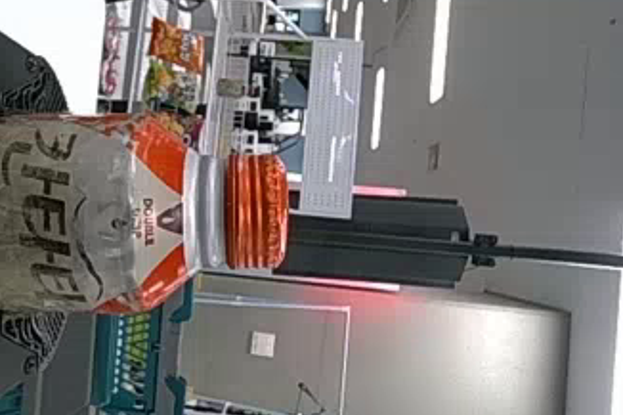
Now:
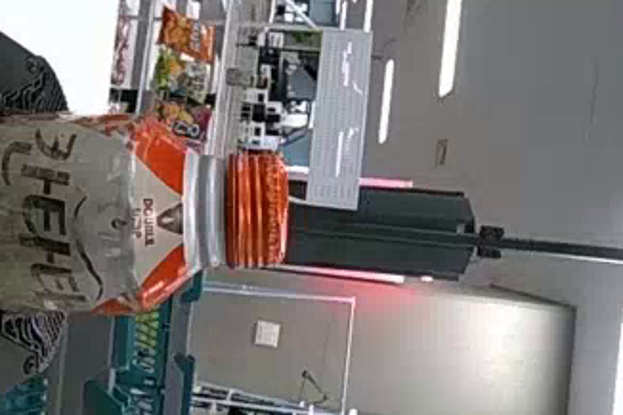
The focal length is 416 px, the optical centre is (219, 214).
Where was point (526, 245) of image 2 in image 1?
[521, 253]
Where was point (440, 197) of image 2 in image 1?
[433, 205]
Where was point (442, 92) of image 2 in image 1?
[433, 99]
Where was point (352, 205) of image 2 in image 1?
[346, 214]
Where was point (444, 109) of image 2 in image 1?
[435, 115]
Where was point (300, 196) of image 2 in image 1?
[293, 205]
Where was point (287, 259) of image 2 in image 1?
[281, 269]
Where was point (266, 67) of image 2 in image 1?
[258, 76]
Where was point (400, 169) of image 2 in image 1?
[393, 176]
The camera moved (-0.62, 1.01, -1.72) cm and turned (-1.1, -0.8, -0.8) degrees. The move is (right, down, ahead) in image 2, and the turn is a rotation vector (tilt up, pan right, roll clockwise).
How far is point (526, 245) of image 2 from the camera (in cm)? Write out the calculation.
Same point in image 1: (521, 253)
Lens distortion: small
Without the rotation = (521, 253) rotated by (1.1, 0.8, 0.8) degrees = (529, 250)
Shift in y = 250 − 245 = 5 px, too small to triangulate
Estimated depth ≈ 143.5 cm
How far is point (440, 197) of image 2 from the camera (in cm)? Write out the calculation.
Same point in image 1: (433, 205)
Lens distortion: small
Without the rotation = (433, 205) rotated by (1.1, 0.8, 0.8) degrees = (441, 200)
Shift in y = 200 − 197 = 3 px, too small to triangulate
Estimated depth ≈ 161.1 cm
